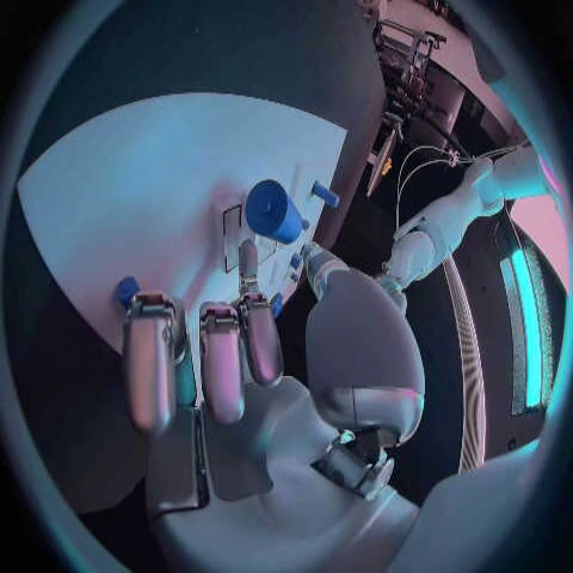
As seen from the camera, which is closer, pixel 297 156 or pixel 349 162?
pixel 297 156

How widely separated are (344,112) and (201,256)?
0.924ft

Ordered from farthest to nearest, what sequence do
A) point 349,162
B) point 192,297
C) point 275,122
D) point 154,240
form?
point 349,162
point 192,297
point 275,122
point 154,240

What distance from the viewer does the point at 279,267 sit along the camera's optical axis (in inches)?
11.61

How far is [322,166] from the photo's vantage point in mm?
229

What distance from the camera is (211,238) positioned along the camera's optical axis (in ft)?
0.417

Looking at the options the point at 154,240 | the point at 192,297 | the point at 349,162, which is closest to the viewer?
the point at 154,240

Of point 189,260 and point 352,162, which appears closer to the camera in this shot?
point 189,260

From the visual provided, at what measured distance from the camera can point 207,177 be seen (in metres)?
0.095

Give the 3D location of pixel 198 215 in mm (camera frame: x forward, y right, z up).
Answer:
(105, -62, 42)

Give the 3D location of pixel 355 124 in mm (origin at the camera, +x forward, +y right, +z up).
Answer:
(251, 153, 273)

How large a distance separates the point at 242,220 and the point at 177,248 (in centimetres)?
5.7

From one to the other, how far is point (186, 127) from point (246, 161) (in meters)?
0.057

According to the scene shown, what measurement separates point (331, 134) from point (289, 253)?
0.593ft

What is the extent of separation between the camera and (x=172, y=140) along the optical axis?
0.063 meters

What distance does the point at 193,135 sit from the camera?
0.235 ft

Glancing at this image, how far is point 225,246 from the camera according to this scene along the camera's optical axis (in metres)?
0.129

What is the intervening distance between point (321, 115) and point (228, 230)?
17.1 centimetres

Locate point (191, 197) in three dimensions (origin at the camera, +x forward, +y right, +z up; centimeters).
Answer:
(9.3, -6.2, 4.9)

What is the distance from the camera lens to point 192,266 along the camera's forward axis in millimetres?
123

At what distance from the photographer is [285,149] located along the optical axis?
0.472ft

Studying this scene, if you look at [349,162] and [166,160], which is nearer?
[166,160]

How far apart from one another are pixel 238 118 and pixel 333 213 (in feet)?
1.389
